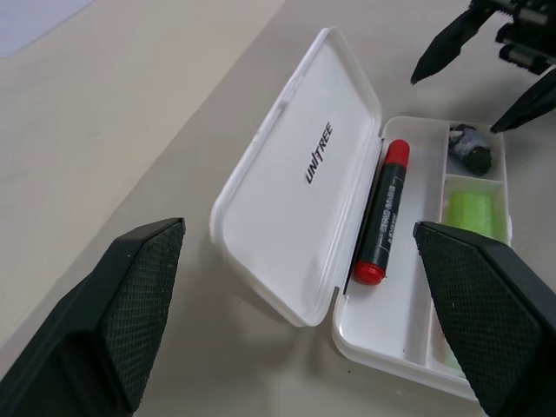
Side to side, the width of the red marker at (371, 261) is about 1.6 centimeters.
The estimated depth of the case at (287, 245) from the camera is 17.1 centimeters.
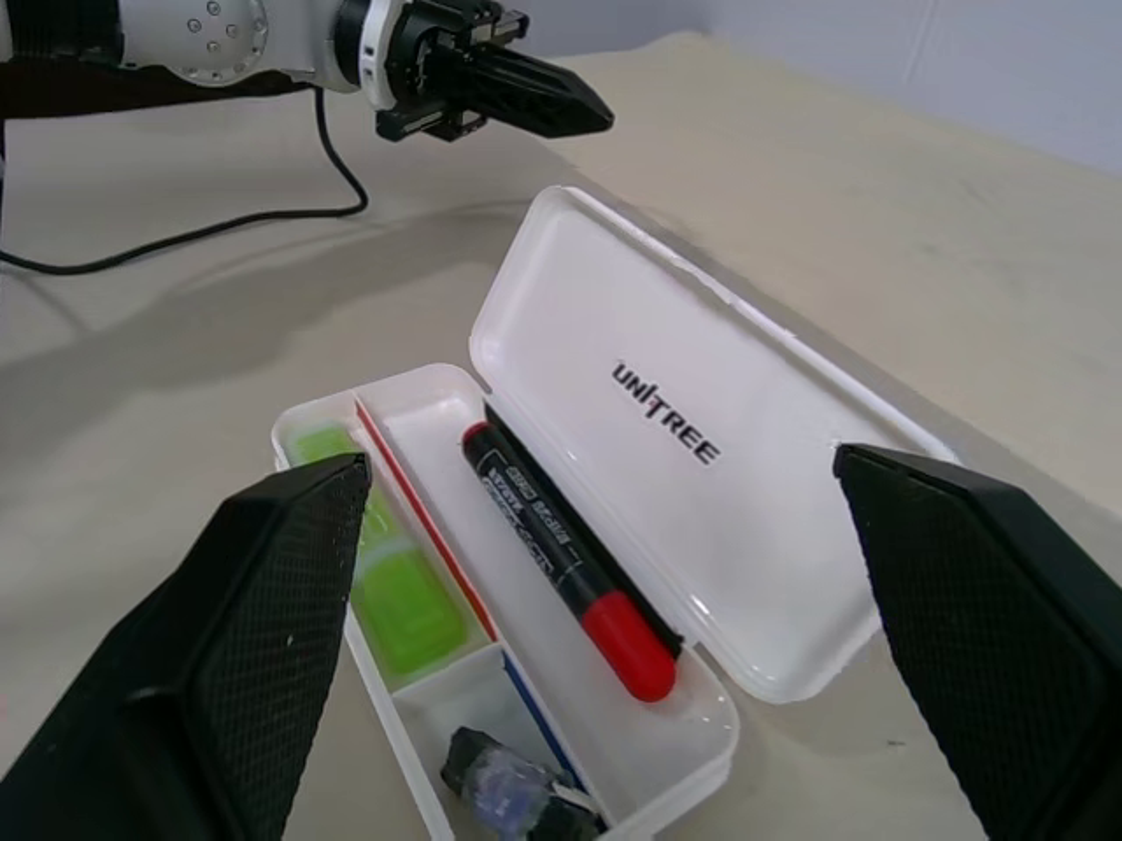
The estimated depth of the lid at (675, 412) from the camera is 21.9 centimeters.
